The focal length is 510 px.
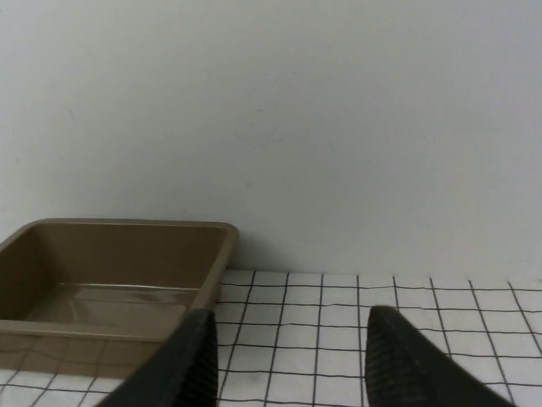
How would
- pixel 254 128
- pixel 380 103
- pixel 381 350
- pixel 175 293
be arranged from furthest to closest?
pixel 175 293 → pixel 254 128 → pixel 380 103 → pixel 381 350

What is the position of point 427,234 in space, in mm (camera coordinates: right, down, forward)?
(202, 40, 662)

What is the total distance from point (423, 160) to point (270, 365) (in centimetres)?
30.1

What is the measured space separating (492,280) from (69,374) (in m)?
0.531

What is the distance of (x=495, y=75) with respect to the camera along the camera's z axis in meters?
0.564

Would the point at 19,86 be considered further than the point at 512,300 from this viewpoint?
Yes

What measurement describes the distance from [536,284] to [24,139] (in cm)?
70.8

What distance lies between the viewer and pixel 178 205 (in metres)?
0.714

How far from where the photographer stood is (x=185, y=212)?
0.718 metres

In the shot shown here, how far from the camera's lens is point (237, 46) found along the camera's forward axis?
603 mm

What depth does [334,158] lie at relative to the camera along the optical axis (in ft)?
2.105

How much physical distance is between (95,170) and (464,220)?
1.630 feet

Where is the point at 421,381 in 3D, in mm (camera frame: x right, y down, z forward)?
(24, 29, 83)

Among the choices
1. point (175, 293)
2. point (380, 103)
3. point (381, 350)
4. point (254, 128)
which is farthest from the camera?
point (175, 293)

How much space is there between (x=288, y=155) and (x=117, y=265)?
0.286m

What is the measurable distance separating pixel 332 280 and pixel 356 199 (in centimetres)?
11.9

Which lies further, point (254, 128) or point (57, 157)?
point (57, 157)

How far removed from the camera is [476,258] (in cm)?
66.3

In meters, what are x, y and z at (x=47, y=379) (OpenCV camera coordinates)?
(-0.247, 0.194, 0.568)

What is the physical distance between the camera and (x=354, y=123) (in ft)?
2.024

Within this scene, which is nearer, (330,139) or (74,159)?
(330,139)

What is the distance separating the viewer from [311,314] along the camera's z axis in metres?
0.636

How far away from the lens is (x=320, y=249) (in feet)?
2.302
